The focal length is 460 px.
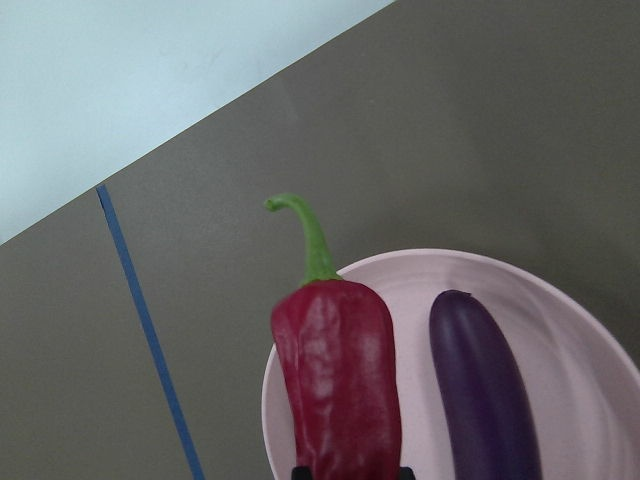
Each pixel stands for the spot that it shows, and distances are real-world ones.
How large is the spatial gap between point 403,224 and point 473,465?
12.4cm

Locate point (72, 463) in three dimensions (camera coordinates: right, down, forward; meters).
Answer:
(-0.211, 0.189, 0.394)

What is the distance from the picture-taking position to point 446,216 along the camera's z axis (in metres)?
0.250

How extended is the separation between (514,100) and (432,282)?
10.1 centimetres

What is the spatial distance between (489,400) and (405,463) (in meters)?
0.084

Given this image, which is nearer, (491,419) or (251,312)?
(491,419)

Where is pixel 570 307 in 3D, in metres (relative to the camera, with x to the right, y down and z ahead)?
(0.114, 0.030, 0.210)

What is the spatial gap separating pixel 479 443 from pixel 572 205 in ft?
0.396

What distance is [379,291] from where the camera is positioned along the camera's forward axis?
25.9 centimetres

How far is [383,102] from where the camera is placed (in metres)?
0.261

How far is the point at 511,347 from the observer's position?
235 millimetres

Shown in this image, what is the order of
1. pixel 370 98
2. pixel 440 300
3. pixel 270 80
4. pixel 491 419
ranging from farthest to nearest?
1. pixel 270 80
2. pixel 370 98
3. pixel 440 300
4. pixel 491 419

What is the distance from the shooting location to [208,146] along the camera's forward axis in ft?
1.023

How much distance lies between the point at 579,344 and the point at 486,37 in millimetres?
159

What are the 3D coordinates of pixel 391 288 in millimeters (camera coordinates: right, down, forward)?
(39, 26, 256)

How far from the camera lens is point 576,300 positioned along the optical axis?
22.6 centimetres

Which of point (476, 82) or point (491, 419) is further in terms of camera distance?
point (476, 82)

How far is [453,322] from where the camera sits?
21.8 cm

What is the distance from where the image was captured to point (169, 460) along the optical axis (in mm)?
347

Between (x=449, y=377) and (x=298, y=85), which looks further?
(x=298, y=85)

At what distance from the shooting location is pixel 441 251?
0.232 meters

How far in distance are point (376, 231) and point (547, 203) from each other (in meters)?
0.089

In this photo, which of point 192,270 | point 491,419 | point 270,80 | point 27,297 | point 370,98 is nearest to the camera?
point 491,419
